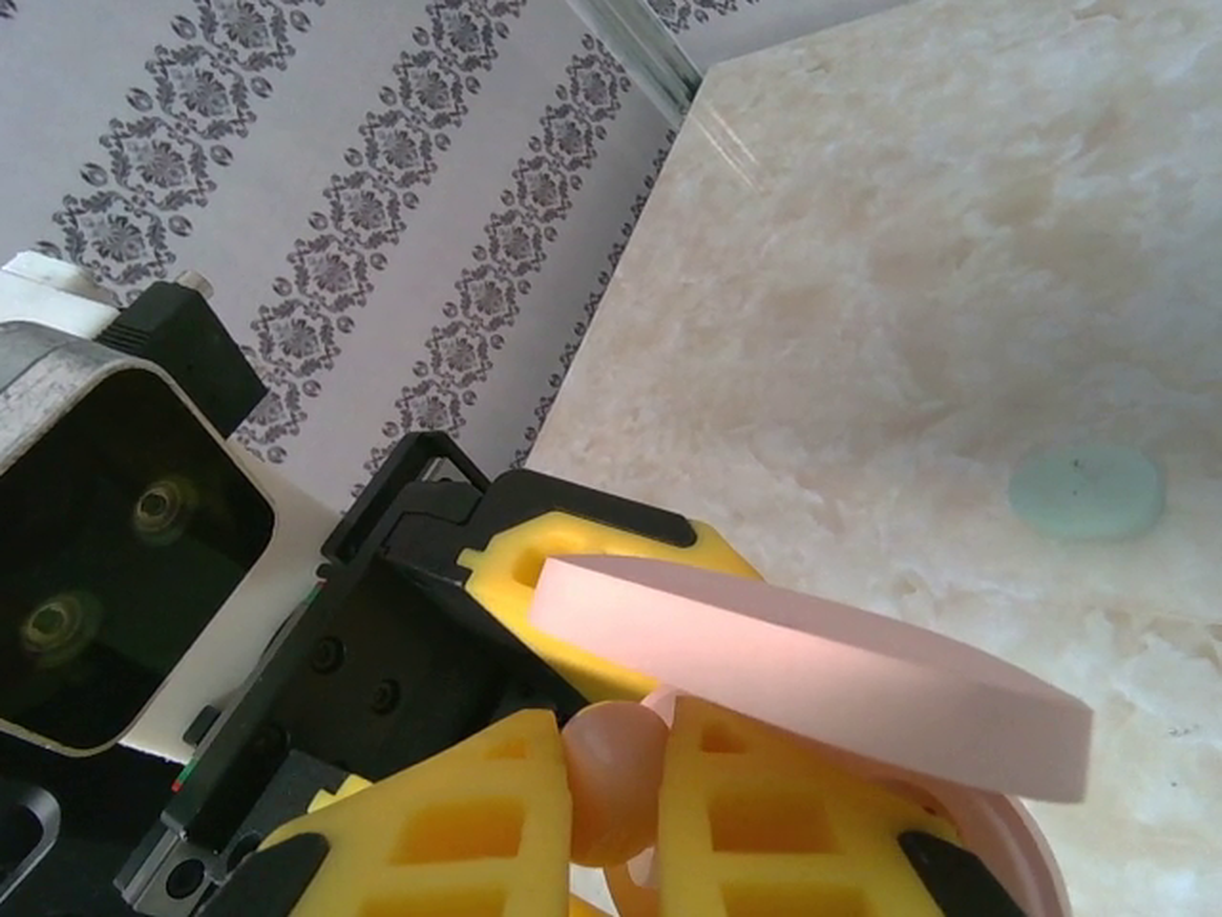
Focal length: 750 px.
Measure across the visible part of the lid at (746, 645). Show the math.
Actual size ≈ 5.6 cm
Edges: (539, 579), (1086, 754)
Size in pixels = √((1086 - 539)² + (754 - 579)²) = 574 px
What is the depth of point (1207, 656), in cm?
30.1
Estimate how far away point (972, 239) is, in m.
0.454
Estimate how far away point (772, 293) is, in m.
0.552
